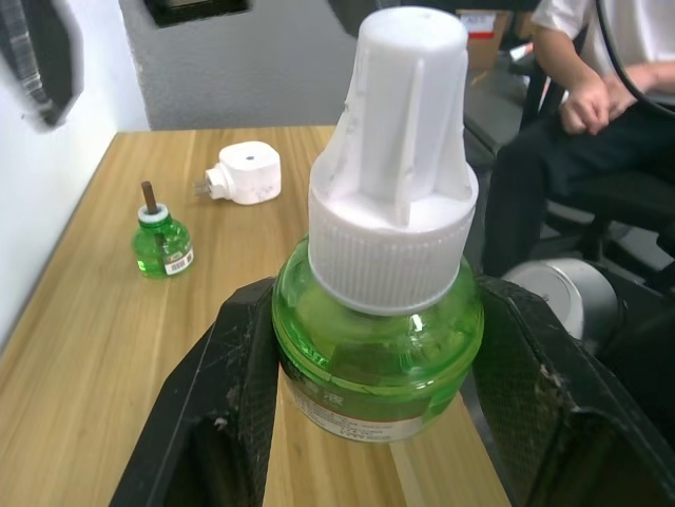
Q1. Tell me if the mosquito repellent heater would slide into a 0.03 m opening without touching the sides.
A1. no

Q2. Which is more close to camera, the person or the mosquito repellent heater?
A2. the mosquito repellent heater

